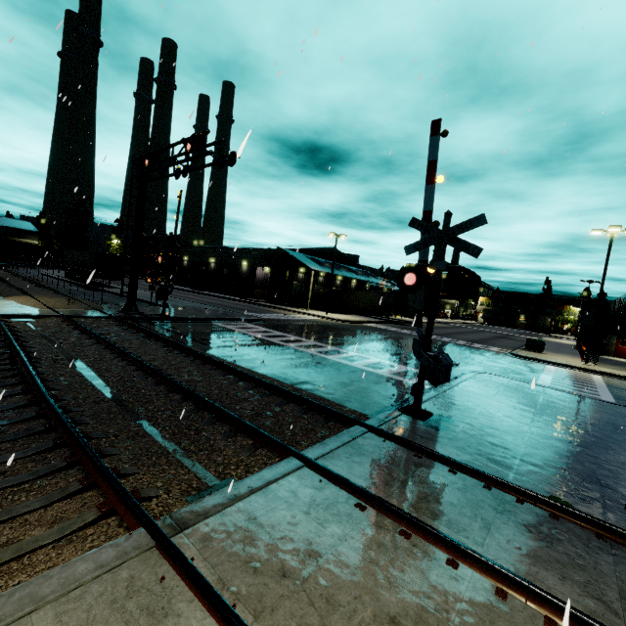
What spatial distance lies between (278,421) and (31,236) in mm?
92596

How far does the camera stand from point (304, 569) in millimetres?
3180

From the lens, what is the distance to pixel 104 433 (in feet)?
18.0

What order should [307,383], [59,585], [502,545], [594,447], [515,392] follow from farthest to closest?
1. [515,392]
2. [307,383]
3. [594,447]
4. [502,545]
5. [59,585]

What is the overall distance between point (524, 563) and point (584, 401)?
11.4 meters

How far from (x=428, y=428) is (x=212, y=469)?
15.9 ft

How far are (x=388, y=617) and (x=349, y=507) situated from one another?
4.63 ft

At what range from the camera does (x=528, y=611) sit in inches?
120

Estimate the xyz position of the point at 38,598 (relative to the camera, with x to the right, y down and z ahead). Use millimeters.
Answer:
(-2250, 2338, 2566)

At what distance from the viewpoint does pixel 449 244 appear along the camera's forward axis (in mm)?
7574

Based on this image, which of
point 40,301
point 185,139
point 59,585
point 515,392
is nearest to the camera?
point 59,585

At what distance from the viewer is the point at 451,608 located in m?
2.98

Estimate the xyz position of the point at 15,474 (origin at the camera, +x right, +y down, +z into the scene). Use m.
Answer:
(-3.99, 2.17, 4.19)

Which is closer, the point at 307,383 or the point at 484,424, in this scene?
the point at 484,424

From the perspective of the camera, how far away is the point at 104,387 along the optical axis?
305 inches

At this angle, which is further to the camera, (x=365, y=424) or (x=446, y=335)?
(x=446, y=335)

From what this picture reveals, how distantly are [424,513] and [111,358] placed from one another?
383 inches

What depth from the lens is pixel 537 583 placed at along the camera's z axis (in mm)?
3395

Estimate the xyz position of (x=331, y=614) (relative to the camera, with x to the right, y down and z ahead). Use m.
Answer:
(0.16, 2.67, 2.77)

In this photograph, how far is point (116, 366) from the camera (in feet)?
30.2

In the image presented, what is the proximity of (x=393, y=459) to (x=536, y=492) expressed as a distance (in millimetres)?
2172

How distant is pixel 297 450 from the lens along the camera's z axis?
523cm

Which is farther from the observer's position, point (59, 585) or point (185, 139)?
point (185, 139)
